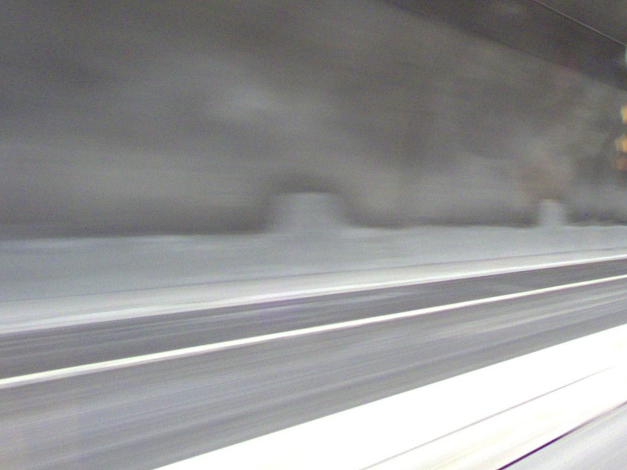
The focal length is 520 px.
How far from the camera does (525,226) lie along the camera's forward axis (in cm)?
1575

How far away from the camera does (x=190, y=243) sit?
9.69 meters

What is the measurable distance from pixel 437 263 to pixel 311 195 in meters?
3.74

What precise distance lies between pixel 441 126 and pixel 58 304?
30.6ft

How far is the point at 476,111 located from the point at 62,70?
9.69 m

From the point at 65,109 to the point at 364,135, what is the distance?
6.00m

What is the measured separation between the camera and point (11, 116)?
8.09 metres

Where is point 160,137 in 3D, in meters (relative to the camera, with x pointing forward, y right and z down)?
(9.33, -2.62, -1.64)

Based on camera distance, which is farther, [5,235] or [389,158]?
[389,158]

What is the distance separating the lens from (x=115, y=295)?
8455 mm

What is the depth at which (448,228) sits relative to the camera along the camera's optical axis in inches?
537

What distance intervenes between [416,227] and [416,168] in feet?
4.69

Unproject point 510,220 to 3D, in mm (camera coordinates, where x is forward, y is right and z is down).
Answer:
(15333, 5979, -422)

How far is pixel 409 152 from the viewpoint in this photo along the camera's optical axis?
1267 centimetres

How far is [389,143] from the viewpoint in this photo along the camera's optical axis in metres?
12.3

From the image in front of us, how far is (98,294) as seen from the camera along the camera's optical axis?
333 inches

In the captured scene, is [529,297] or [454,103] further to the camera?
[454,103]

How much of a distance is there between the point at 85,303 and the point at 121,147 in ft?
8.57

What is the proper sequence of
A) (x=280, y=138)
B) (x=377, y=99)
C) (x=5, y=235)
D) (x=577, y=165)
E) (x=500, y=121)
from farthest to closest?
(x=577, y=165), (x=500, y=121), (x=377, y=99), (x=280, y=138), (x=5, y=235)

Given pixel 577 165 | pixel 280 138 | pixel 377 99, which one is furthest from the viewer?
pixel 577 165

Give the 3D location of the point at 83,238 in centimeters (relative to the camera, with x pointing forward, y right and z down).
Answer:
(872, -361, 4)

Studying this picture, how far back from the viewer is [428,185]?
13307mm

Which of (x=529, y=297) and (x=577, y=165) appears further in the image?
(x=577, y=165)
